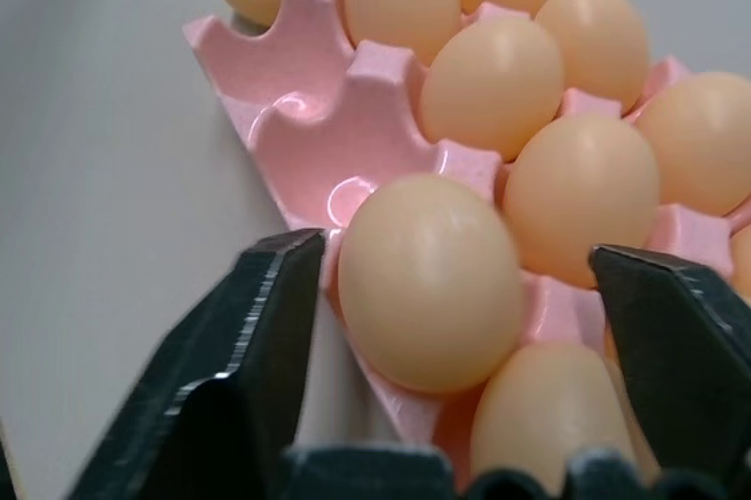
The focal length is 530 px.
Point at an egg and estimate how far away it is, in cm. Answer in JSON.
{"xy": [428, 281], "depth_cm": 10.1}
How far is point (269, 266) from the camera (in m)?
0.074
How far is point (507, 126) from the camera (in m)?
0.146
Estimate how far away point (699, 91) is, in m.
0.145
